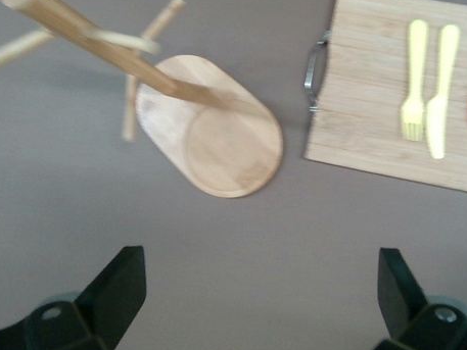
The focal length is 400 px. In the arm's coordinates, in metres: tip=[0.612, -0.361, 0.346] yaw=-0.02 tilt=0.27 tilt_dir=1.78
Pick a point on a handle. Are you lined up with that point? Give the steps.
Handle: pixel (450, 35)
Going straight down, the gripper lands at: (296, 215)
Gap right in the image ≈ 0.203 m
Gap up in the image ≈ 0.223 m
Image right, in the arm's axes = (cos(yaw), sin(yaw)) = (cos(-0.02), sin(-0.02)) = (1.000, -0.020)
Image up, in the arm's axes = (-sin(yaw), cos(yaw)) = (0.020, 1.000)
Move = gap right * image right + gap up * image up = 0.203 * (1.000, -0.020) + 0.223 * (0.020, 1.000) = (0.207, 0.219) m
Target = tip + move = (0.612, -0.361) + (0.207, 0.219) = (0.819, -0.142) m
Length of the move = sqrt(0.207^2 + 0.219^2) = 0.301 m
Lined up (within 0.02 m)? 0.301 >= 0.02, so no
